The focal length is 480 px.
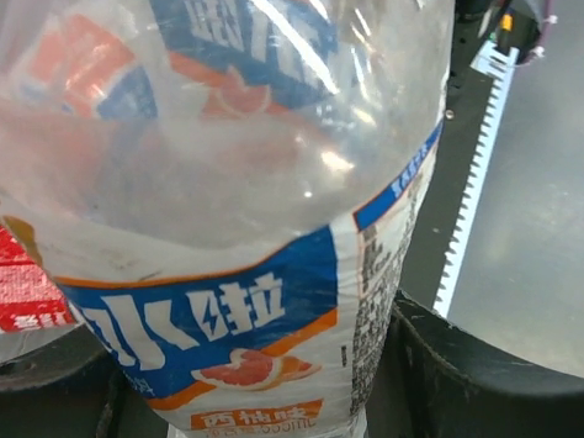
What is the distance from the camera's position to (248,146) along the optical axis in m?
0.061

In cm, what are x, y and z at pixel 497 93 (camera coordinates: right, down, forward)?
(19.7, -12.1, 46.8)

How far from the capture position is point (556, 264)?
1.452 feet

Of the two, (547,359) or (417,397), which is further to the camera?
(547,359)

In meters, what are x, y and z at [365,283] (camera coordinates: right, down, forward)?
(0.010, 0.009, 0.066)

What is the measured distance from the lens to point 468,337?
0.094 metres

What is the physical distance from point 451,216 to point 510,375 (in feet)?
1.214

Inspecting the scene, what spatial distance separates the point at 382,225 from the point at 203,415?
56mm

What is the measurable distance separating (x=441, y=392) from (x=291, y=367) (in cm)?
2.3

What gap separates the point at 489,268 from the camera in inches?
16.73

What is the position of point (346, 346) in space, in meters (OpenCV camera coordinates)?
(0.009, 0.020, 0.078)

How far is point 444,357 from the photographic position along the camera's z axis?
0.081 metres

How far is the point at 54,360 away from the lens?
76 millimetres

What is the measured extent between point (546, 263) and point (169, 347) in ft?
1.462

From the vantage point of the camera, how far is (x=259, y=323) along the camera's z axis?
2.64 inches

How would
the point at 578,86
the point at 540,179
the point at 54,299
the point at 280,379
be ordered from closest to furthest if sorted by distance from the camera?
1. the point at 280,379
2. the point at 54,299
3. the point at 540,179
4. the point at 578,86

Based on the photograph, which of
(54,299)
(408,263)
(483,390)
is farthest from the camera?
(408,263)

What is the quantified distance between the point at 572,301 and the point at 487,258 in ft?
0.297

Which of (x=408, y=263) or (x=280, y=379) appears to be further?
(x=408, y=263)

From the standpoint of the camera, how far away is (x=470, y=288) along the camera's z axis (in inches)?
16.38

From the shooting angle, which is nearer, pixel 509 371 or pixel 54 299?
pixel 509 371

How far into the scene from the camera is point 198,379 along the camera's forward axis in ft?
0.257

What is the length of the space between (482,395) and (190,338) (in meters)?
0.039
